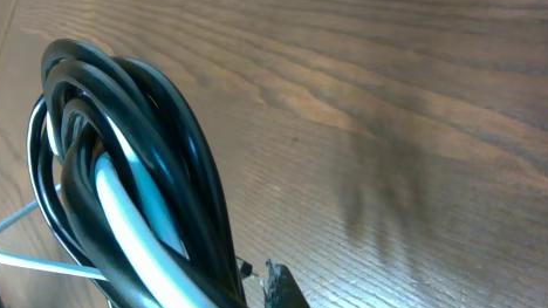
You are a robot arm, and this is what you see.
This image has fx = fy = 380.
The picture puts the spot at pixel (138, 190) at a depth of 8.4 cm.
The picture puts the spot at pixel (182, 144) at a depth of 9.3 cm.
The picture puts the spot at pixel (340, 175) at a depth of 23.9 cm.
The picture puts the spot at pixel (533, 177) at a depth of 18.3 cm.
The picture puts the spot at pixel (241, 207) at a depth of 27.9 cm.
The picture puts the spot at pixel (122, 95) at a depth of 9.0 cm.
